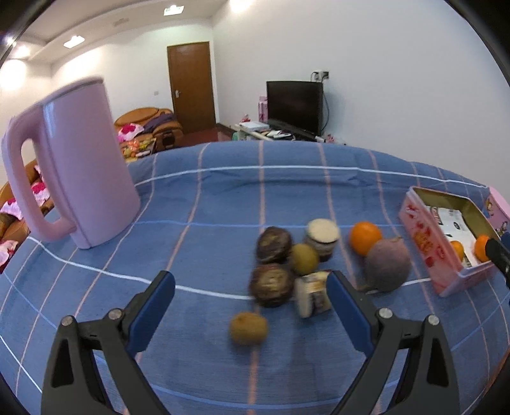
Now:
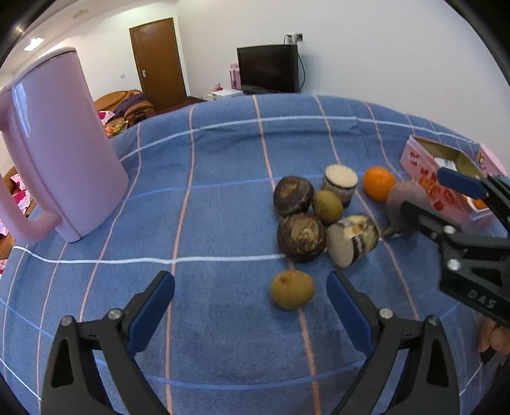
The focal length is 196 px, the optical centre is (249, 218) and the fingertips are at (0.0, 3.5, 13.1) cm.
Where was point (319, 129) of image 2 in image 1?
[318, 179]
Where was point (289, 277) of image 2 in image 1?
[244, 318]
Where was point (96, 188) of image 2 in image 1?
[110, 208]
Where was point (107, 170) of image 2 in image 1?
[122, 193]
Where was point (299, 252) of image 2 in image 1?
[263, 298]
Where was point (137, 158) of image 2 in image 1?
[150, 186]
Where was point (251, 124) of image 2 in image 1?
[254, 170]
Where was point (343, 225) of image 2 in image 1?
[306, 280]
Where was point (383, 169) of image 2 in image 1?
[372, 224]
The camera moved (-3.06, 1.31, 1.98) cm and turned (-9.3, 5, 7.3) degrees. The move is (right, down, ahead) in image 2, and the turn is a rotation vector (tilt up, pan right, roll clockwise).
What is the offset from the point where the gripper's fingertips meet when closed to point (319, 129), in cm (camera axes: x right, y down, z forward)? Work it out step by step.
In image 1: (318, 179)
Lens distortion: too large to triangulate
Depth by eye ≈ 22.5 cm
Right of the camera ≈ 9.3 cm
Down from the camera ≈ -11.7 cm
From the fingertips = (right, down, depth) - fingertips = (9.3, -11.7, 22.5) - (0.0, 3.5, 13.1) = (9.3, -15.2, 9.4) cm
Between the fingers? no
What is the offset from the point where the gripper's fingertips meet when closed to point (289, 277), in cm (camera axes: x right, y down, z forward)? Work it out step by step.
In image 1: (244, 318)
Lens distortion: small
With the camera's turn undone = (244, 318) rotated by (9.3, -5, -7.3) degrees = (238, 282)
Disparity in x = 238 - 289 = -51 px
Pixels from centre = 238 - 249 = -11 px
Depth = (focal length * move right - pixels from centre * move ahead) / disparity = (196 * (-3.06) - (-11) * 1.98) / (-51) = (-599.76 - (-21.78)) / (-51) = -577.98 / (-51) = 11.3 cm
Right of the camera = (x - centre x) * depth / focal length = (289 - 249) * 11.3 / 196 = 2.3 cm
Down from the camera = (y - centre y) * depth / focal length = (277 - 218) * 11.3 / 196 = 3.4 cm
From the fingertips = (right, down, depth) - fingertips = (2.3, 3.4, 11.3) - (0.0, 3.5, 13.1) = (2.3, -0.1, -1.8) cm
Between the fingers? maybe
